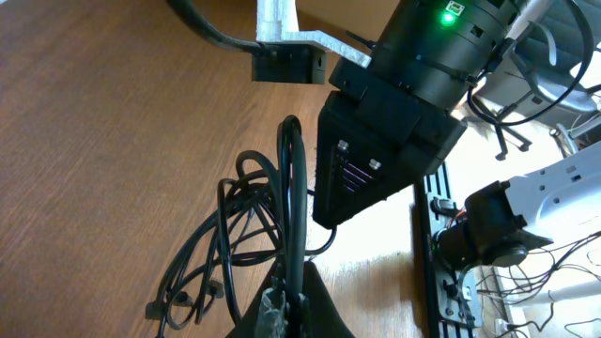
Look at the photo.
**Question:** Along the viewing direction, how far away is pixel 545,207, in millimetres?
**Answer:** 313

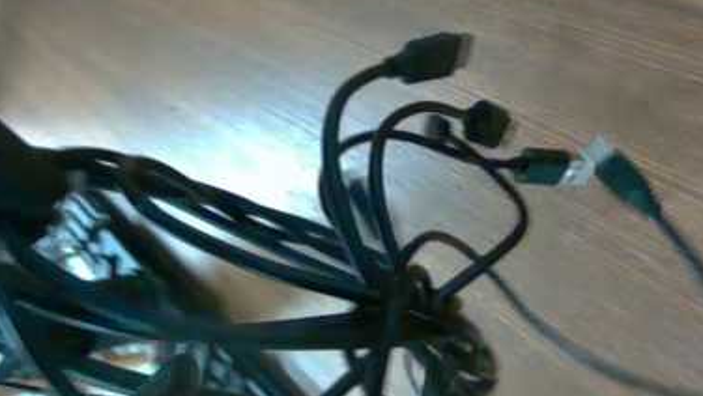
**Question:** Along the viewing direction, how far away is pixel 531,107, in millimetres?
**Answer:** 312

